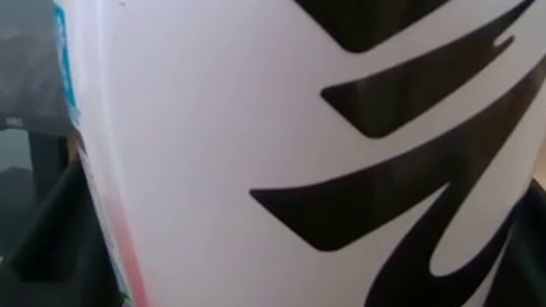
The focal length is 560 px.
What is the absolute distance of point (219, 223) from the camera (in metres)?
0.064

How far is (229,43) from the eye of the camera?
55 millimetres

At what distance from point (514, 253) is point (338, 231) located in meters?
0.037

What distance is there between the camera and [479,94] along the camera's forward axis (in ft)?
0.205

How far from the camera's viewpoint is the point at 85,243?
87mm

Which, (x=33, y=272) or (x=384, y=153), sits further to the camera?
(x=33, y=272)

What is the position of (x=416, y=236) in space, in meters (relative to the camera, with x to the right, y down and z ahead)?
(0.017, 0.010, 0.068)

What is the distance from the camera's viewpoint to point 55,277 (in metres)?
0.084

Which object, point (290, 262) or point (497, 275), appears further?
point (497, 275)

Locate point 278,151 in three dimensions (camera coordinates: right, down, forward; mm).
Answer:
(1, 0, 60)

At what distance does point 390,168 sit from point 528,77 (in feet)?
0.063

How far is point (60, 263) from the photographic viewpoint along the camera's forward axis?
3.38 inches

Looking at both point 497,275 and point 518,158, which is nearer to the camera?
point 518,158

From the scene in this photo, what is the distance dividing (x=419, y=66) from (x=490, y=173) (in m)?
0.019

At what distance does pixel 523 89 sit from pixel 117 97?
0.046m

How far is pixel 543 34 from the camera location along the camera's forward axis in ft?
0.207

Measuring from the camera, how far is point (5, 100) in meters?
0.551

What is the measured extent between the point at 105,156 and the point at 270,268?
0.024 metres

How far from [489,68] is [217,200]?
0.033m

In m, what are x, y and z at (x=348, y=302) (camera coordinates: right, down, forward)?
(0.009, 0.019, 0.070)

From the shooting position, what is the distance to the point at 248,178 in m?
0.061
